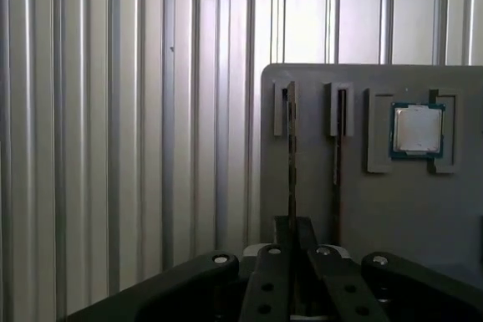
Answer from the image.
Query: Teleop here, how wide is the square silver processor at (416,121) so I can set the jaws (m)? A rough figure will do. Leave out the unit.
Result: 0.03
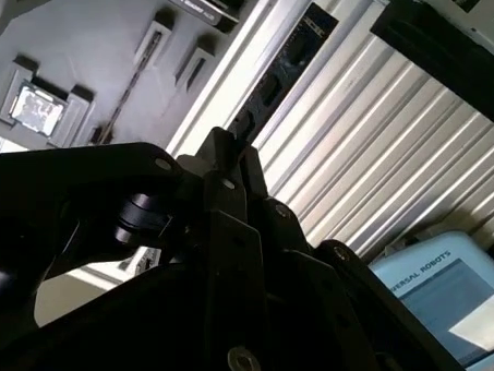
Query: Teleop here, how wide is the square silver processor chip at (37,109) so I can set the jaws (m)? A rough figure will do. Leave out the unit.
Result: 0.04
